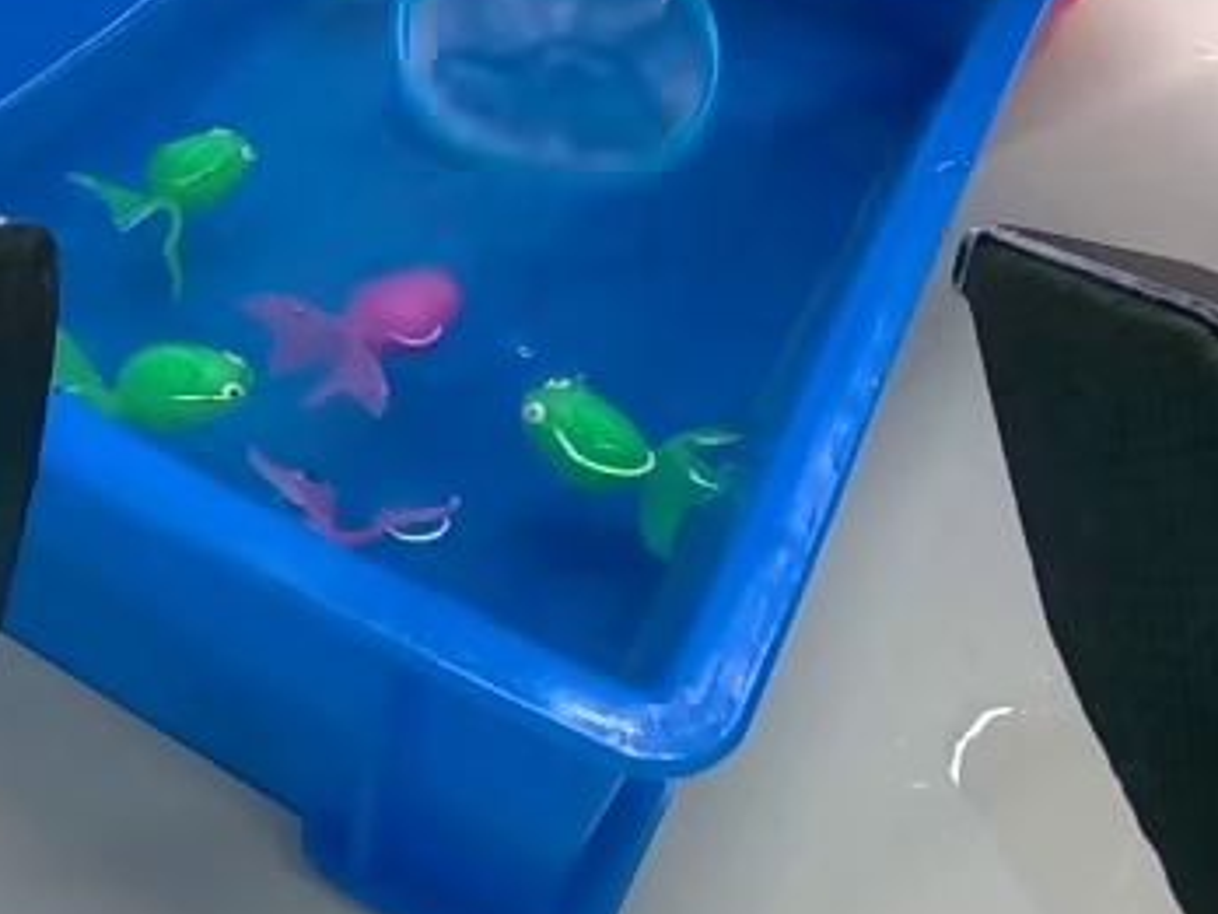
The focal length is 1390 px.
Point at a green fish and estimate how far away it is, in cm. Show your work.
Pixel: (194, 173)
Opposite edges: (132, 229), (240, 134)
Size in the image = sqrt((240 - 132)^2 + (229 - 134)^2) = 144 px
Physical size ≈ 3.1 cm
Distance from the camera = focal length * physical size / size in the image = 1390 * 3.1 / 144 = 29.9 cm
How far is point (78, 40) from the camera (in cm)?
29.8
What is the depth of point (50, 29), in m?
0.29
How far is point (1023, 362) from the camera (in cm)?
9.2
